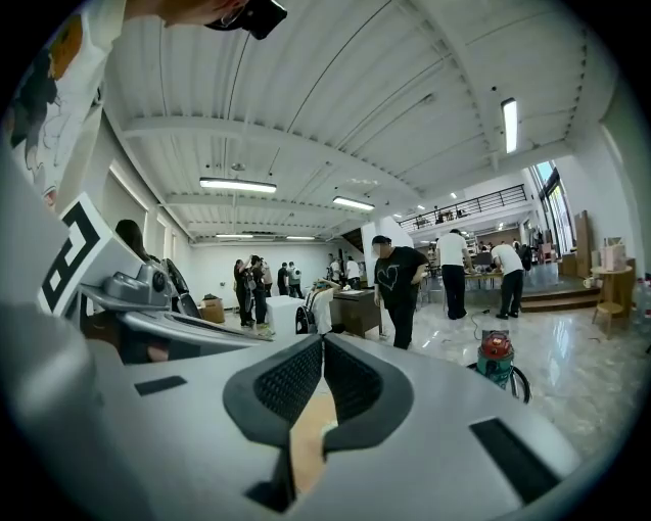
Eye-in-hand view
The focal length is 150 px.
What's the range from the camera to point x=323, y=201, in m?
3.758 metres
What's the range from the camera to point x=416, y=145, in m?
1.876 metres
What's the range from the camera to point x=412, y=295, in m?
1.566 metres
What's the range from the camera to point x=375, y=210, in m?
4.695 metres
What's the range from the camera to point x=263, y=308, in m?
3.380 metres
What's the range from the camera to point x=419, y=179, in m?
2.859 metres
